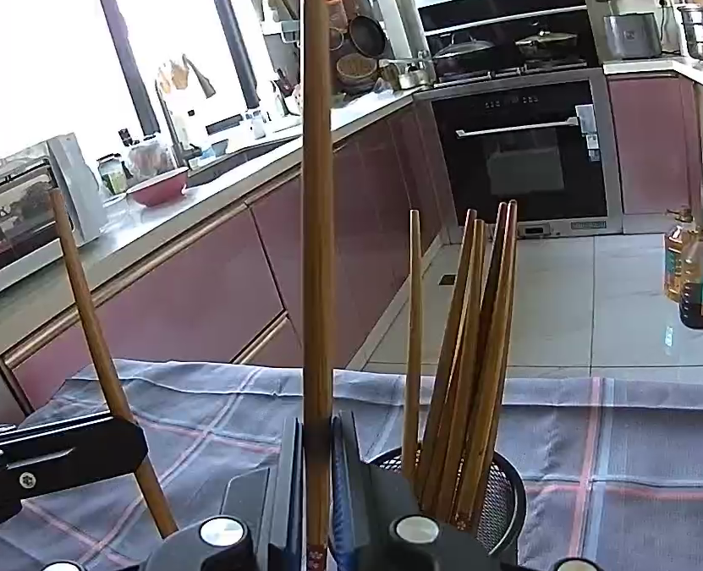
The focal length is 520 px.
(1) does the camera sit more than 1 m from the oven at pixel (524, 150)
Return a boolean.
Solution: true
(2) Who is nearer to the camera, the point at (165, 492) or the point at (674, 172)?
Solution: point at (165, 492)
(3) What's the camera's distance to the point at (574, 27) (m)? Round it.
Solution: 2.1
